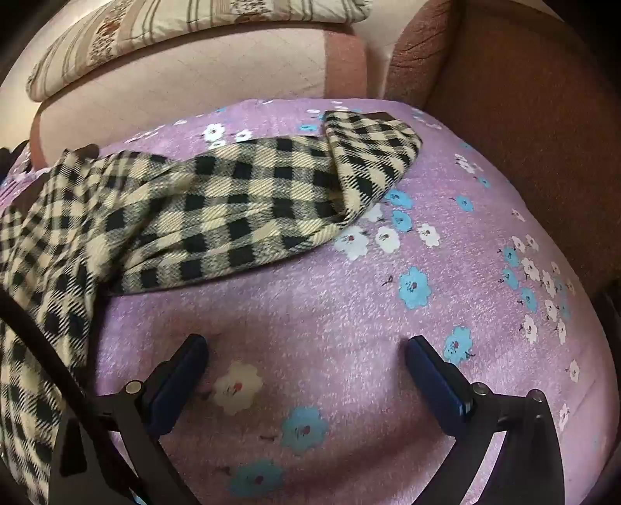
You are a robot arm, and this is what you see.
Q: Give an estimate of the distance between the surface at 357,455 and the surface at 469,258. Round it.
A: 0.12 m.
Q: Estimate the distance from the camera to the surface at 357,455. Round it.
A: 0.07 m.
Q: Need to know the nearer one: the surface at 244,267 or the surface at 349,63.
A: The surface at 244,267.
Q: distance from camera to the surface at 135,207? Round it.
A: 0.10 m.
